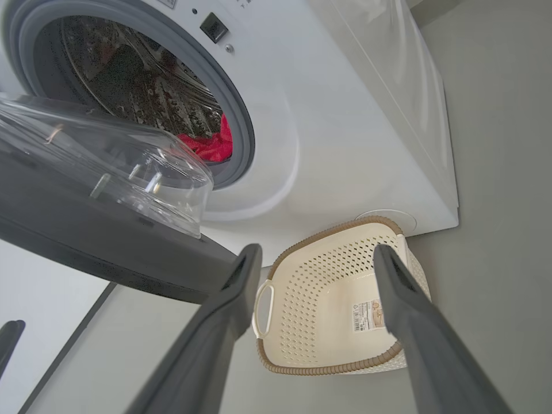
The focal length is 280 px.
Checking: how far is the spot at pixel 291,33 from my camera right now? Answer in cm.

26.3cm.

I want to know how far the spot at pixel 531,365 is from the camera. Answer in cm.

29.4cm.

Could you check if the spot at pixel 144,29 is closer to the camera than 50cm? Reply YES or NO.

YES.

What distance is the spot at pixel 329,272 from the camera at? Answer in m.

0.570m.

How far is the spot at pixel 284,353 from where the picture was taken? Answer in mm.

483mm.

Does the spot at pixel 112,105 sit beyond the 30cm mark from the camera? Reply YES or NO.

YES.

